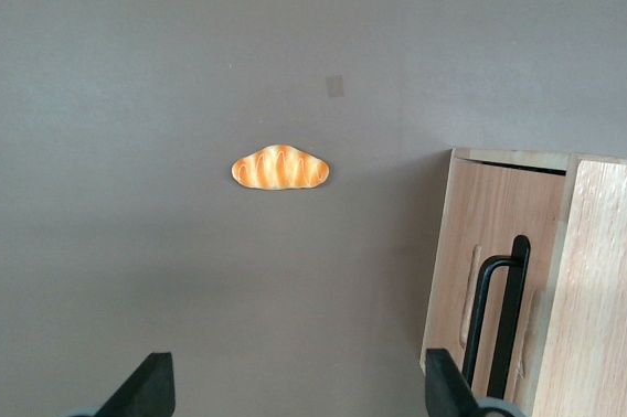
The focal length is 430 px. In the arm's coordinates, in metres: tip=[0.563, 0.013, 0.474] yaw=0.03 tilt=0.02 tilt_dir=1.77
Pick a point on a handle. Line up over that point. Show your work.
Handle: at (518, 260)
Where the gripper would land: (320, 190)
Error right in the image ~ 0.177 m
Error up in the image ~ -0.033 m
Image right, in the arm's axes = (cos(yaw), sin(yaw)) = (cos(0.03), sin(0.03)) = (1.000, 0.030)
Image up, in the arm's axes = (-sin(yaw), cos(yaw)) = (-0.030, 1.000)
Move = error right * image right + error up * image up = 0.177 * (1.000, 0.030) + (-0.033) * (-0.030, 1.000) = (0.178, -0.028) m
New position = tip + move = (0.563, 0.013) + (0.178, -0.028) = (0.741, -0.015) m
Distance to move = sqrt(0.178**2 + (-0.028)**2) = 0.180 m
Already lined up (within 0.02 m)? 0.180 >= 0.02, so no
